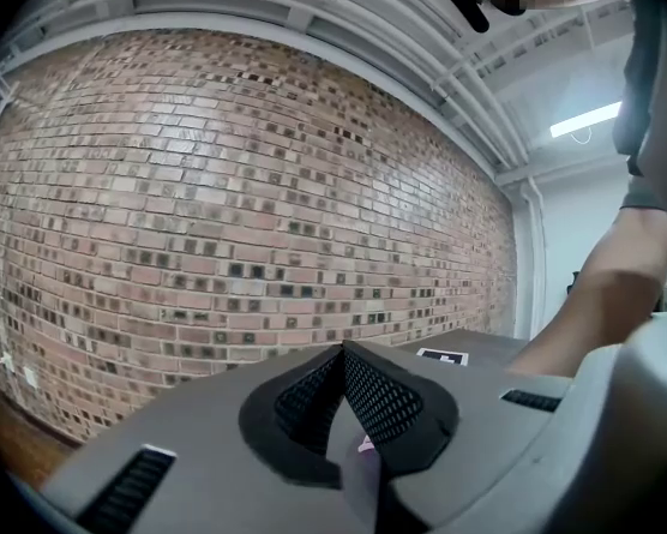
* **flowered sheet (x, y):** Not in view
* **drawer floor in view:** N
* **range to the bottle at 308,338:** Not found
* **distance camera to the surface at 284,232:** 67.2 cm
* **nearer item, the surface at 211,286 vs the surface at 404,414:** The surface at 404,414
